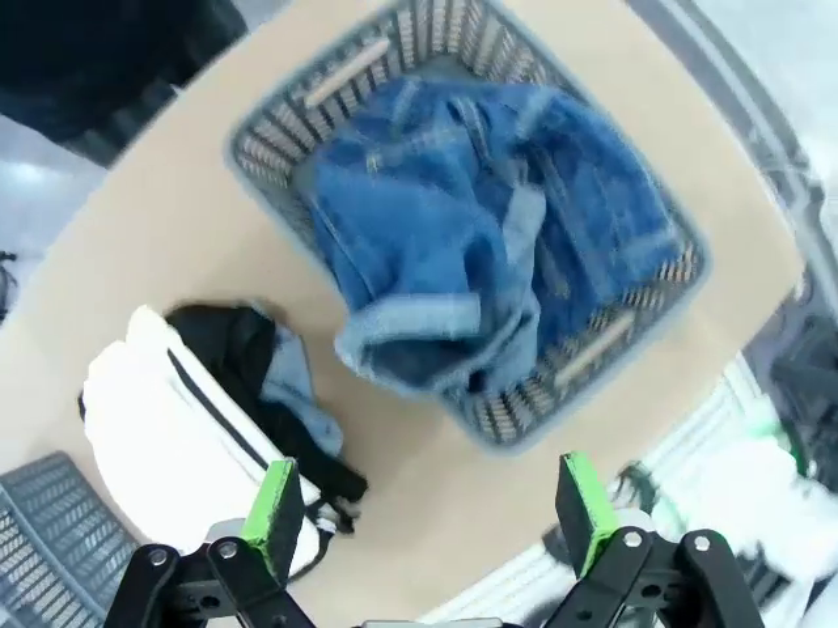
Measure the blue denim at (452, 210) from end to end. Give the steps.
Actual size ≈ 26.2 cm
Edges: (368, 102), (555, 342)
Size in the image = √((555 − 368)² + (342 − 102)²) = 304 px
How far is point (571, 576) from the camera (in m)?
0.611
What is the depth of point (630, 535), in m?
0.095
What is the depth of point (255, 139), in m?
0.316
